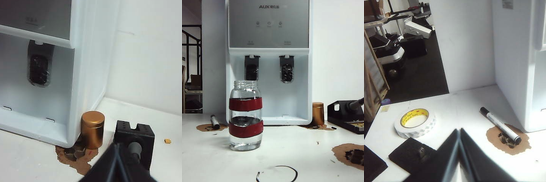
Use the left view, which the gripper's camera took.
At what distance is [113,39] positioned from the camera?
552mm

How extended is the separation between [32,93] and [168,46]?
346 millimetres

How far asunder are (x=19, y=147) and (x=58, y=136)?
74 mm

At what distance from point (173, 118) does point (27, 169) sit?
387mm

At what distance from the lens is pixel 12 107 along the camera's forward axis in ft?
1.629

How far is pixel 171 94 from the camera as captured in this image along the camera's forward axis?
1.912ft

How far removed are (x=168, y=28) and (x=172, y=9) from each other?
44mm

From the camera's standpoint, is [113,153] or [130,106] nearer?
[113,153]

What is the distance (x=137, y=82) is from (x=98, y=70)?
0.171m

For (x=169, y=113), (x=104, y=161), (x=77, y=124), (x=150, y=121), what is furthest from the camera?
(x=169, y=113)

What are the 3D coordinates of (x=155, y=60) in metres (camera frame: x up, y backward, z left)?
(0.080, -0.559, -0.170)

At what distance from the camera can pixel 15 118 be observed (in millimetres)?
480

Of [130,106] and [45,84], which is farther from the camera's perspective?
[130,106]

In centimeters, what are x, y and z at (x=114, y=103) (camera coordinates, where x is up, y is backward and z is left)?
(-3.5, -61.8, -6.8)

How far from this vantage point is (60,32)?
0.321 m

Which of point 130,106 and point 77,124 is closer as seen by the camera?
point 77,124

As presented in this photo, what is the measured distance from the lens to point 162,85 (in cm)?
58.1

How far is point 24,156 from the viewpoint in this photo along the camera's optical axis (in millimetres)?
411

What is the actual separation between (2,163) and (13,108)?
0.442 feet

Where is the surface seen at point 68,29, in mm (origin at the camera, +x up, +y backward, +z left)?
(88, -315, 31)

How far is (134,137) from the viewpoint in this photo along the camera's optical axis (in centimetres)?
37.5

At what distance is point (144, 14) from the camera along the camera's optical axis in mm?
521

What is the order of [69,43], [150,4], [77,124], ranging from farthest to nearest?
[150,4]
[77,124]
[69,43]
